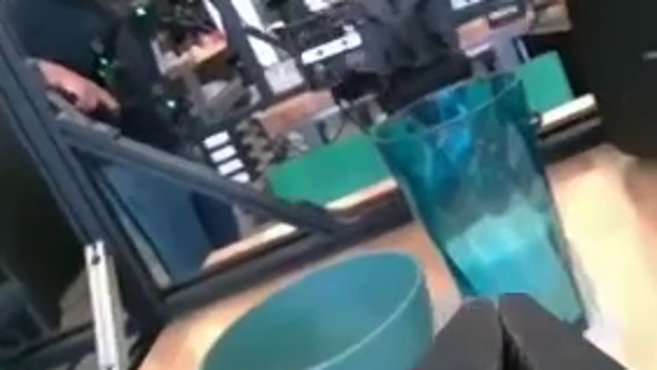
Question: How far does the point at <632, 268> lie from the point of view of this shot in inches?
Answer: 19.1

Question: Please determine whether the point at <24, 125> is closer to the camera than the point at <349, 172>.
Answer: Yes.

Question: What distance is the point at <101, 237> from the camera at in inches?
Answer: 32.9

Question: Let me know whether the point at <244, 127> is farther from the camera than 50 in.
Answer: Yes.

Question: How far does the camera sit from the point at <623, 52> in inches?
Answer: 23.4

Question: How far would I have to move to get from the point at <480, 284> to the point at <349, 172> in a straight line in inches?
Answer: 68.2

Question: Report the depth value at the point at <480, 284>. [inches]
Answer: 16.9

